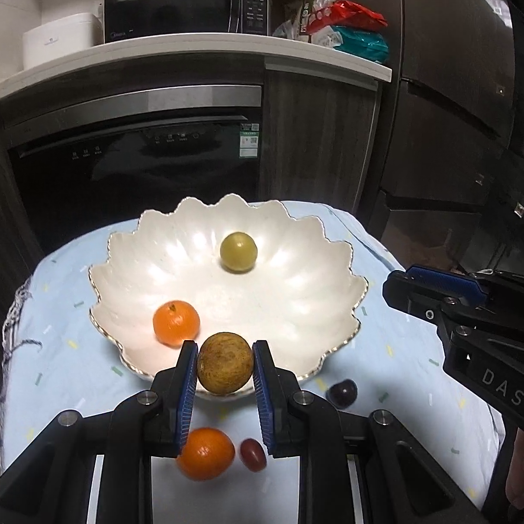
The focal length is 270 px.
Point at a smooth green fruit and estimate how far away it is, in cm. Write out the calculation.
Position in the image: (237, 251)
Endpoints: (238, 231), (238, 273)
Apparent size = 273 − 231 = 42 px
Real size ≈ 5.2 cm
Depth = focal length × real size ÷ apparent size = 270 × 5.2 ÷ 42 = 33.4 cm
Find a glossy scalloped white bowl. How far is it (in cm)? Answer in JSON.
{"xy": [314, 289], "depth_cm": 29.9}
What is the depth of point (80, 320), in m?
0.281
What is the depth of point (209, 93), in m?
0.443
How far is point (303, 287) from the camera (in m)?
0.311
